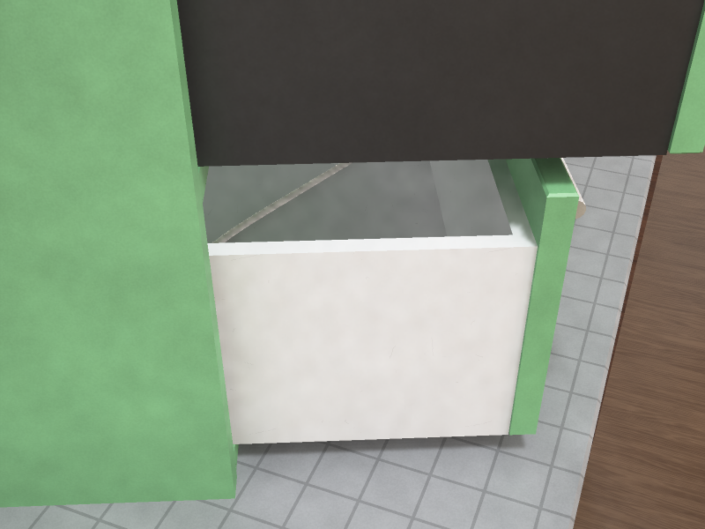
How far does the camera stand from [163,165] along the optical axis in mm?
280

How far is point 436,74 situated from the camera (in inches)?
11.33

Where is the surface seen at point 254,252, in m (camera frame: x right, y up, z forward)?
(-0.038, 0.005, 0.330)

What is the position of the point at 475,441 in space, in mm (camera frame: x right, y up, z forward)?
(58, -84, 409)

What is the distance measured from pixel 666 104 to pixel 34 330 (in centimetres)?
24.1

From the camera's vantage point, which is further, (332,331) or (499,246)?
(332,331)

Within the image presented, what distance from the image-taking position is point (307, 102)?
29.2 centimetres

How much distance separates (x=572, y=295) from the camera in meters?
0.497

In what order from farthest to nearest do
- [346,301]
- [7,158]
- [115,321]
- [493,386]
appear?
[493,386]
[346,301]
[115,321]
[7,158]

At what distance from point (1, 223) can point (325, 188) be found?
0.955ft

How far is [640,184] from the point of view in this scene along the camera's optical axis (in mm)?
593

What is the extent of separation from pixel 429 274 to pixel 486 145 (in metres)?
0.060

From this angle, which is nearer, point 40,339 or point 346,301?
point 40,339

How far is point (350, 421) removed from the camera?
38.7cm

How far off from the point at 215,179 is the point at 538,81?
1.047ft

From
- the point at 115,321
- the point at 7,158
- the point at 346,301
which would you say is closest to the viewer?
the point at 7,158

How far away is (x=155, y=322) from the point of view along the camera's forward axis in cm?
32.0

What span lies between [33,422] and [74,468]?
3.1cm

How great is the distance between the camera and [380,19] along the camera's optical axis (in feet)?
0.904

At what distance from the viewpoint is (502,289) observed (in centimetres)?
34.5

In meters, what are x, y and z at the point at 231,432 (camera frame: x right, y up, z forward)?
(-0.053, -0.073, 0.375)

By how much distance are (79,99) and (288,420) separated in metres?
0.178
